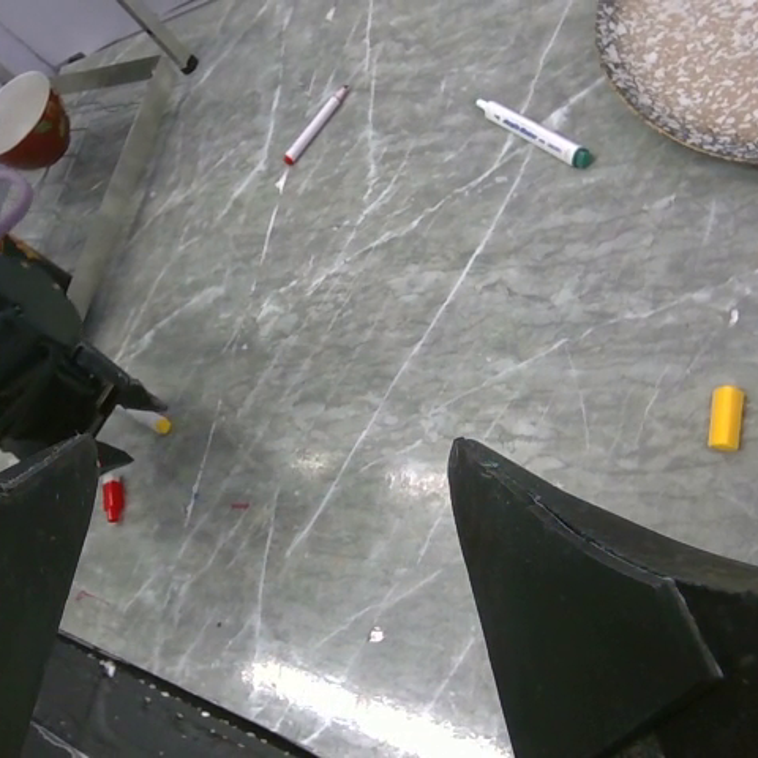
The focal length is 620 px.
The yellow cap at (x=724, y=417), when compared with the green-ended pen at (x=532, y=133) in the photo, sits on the right.
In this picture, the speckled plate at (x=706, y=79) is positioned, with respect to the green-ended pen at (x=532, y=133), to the right.
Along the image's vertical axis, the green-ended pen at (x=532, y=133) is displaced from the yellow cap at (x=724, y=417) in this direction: up.
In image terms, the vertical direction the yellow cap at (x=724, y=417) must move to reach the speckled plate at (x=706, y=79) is up.
